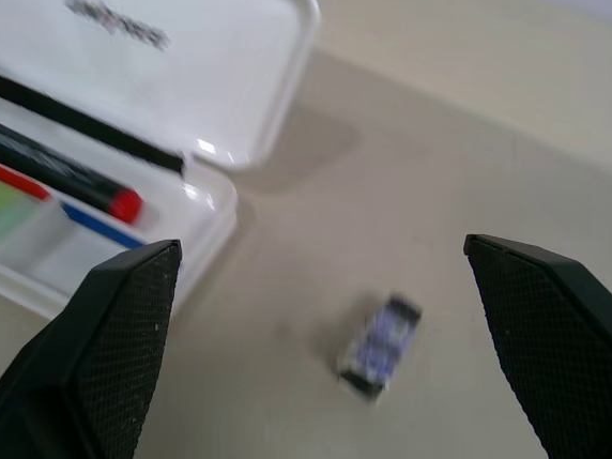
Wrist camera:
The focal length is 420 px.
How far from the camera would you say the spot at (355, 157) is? around 25.5 centimetres
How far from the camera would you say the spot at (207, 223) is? around 20.3 centimetres
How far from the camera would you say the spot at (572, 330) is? around 6.7 centimetres
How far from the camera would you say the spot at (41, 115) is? around 21.9 centimetres
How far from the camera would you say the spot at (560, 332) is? around 7.0 centimetres
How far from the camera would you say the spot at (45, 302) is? around 15.5 centimetres
